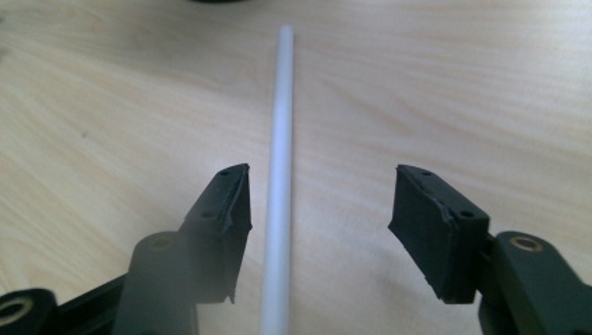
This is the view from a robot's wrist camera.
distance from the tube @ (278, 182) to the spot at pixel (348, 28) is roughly 0.14 m
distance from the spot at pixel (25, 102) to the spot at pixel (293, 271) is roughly 0.28 m
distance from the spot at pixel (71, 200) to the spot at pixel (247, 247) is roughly 0.13 m
